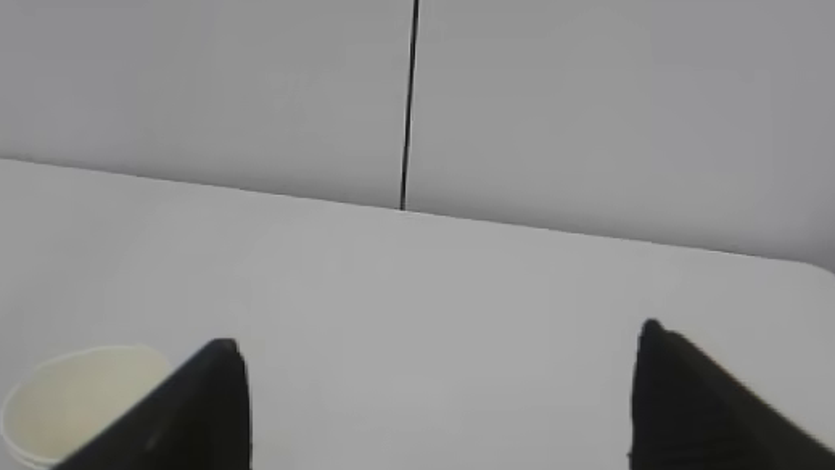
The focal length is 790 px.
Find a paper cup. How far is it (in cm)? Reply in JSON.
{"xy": [74, 403], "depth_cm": 36.9}
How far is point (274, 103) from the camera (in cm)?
68.5
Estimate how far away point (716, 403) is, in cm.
9.6
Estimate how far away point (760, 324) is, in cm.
60.1
